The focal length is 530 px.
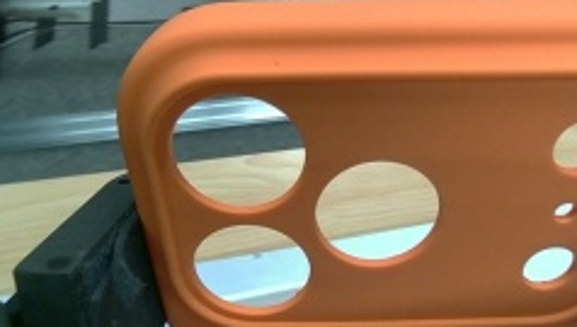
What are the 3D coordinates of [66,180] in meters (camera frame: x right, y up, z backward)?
(-0.169, -0.013, -0.417)

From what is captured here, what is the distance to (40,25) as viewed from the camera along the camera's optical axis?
1546 millimetres

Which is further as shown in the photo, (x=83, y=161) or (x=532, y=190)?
(x=83, y=161)

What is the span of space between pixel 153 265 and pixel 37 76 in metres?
1.494

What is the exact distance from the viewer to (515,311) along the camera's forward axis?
0.267 feet

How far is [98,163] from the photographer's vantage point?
125.4cm

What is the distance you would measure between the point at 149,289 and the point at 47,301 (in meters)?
0.019

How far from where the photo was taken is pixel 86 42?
1.513 meters

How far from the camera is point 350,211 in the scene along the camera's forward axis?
417 millimetres

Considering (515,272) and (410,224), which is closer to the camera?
(515,272)

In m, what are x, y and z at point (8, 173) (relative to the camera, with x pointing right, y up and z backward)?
(-0.617, -0.023, -1.213)

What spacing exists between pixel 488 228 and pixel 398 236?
31.5 centimetres

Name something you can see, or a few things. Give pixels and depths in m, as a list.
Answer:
- orange phone case [410,224]: 0.413 m

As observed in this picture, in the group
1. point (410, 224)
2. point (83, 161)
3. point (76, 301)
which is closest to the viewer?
point (76, 301)

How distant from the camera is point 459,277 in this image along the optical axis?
0.258ft

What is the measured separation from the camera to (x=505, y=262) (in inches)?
3.04

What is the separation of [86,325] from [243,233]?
0.330 m

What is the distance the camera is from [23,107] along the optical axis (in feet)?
4.429
